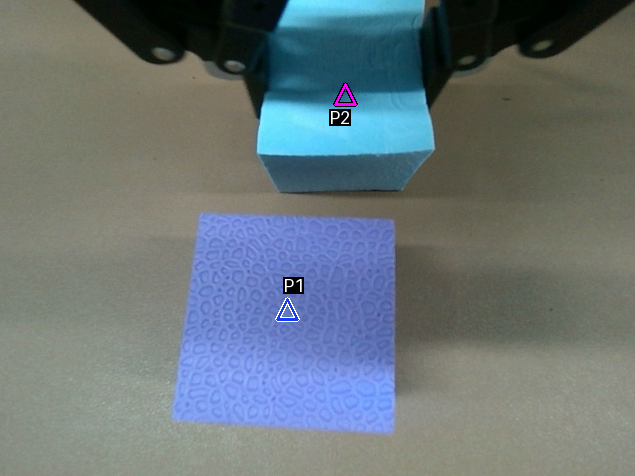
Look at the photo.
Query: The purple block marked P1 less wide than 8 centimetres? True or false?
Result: true
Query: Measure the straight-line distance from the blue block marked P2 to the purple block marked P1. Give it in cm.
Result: Roughly 7.4 centimetres in a straight line.
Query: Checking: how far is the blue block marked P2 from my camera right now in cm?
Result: 12.9 centimetres from the camera.
